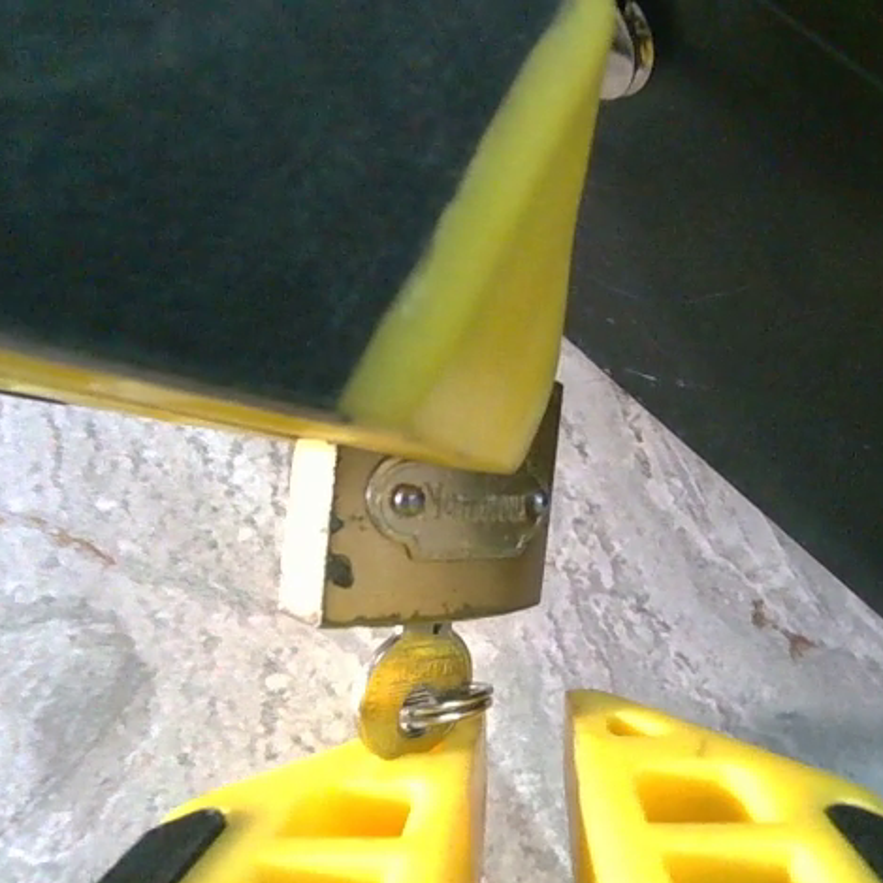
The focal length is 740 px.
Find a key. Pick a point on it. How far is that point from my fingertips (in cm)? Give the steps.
Where the fingertips would meet: pixel (526, 731), depth ≈ 9.3 cm
Key: pixel (422, 691), depth ≈ 7.3 cm
Ahead = object depth - fingertip depth = 7.3 - 9.3 = -2.0 cm
Right of the fingertips ≈ -1.1 cm
Down from the fingertips ≈ -1.2 cm
Distance = √(ahead² + right² + down²) = √((-2.0)² + (-1.1)² + (-1.2)²) = 2.6 cm
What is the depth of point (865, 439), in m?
0.098
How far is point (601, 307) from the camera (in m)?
0.123
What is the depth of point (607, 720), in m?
0.082
